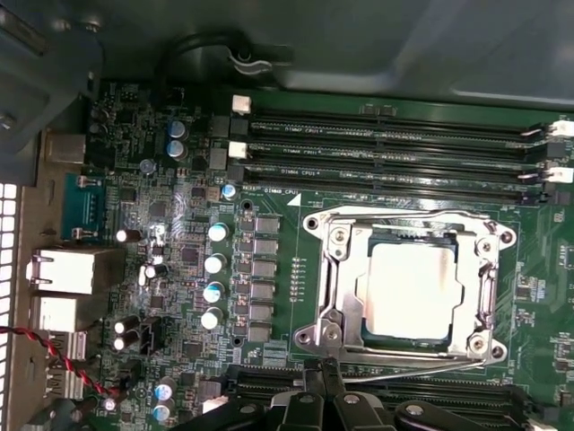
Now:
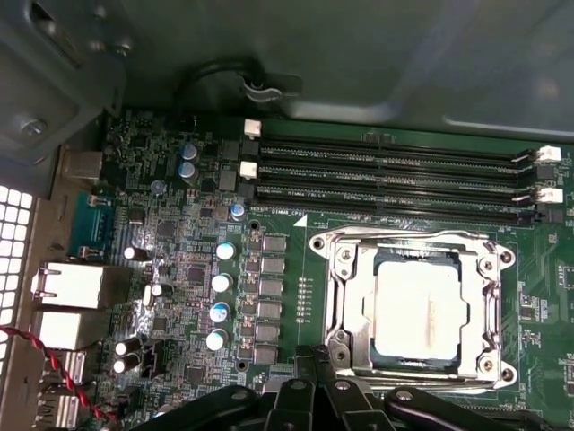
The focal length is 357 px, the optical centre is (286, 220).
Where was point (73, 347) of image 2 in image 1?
[72, 329]
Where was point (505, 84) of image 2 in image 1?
[518, 55]
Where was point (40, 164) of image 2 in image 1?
[21, 152]
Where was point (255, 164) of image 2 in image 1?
[244, 144]
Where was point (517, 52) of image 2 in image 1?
[533, 22]
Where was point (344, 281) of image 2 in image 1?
[338, 262]
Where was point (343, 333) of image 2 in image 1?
[335, 313]
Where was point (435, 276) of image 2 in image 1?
[430, 257]
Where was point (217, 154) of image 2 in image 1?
[207, 130]
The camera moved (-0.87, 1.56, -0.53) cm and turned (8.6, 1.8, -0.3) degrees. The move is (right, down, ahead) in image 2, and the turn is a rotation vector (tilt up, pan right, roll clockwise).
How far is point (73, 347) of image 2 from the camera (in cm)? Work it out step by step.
Same point in image 1: (72, 329)
Lens distortion: small
Corrected for the turn = (72, 329) rotated by (-8.6, -1.8, 0.3) degrees = (42, 393)
Parallax in y = 393 − 347 = 46 px
Pixels from centre = 393 − 220 = 173 px
Depth = (focal length × move down − pixels from centre × move ahead) ÷ parallax = (357 × 1.56 − 173 × (-0.53)) ÷ 46 = (556.92 − (-91.69)) ÷ 46 = 648.61 ÷ 46 = 14.1 cm
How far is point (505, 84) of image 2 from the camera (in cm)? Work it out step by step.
Same point in image 1: (518, 55)
Lens distortion: small
Corrected for the turn = (518, 55) rotated by (-8.6, -1.8, 0.3) degrees = (491, 120)
Parallax in y = 120 − 84 = 36 px
Pixels from centre = 120 − 220 = -100 px
Depth = (focal length × move down − pixels from centre × move ahead) ÷ parallax = (357 × 1.56 − (-100) × (-0.53)) ÷ 36 = (556.92 − 53) ÷ 36 = 503.92 ÷ 36 = 14.0 cm
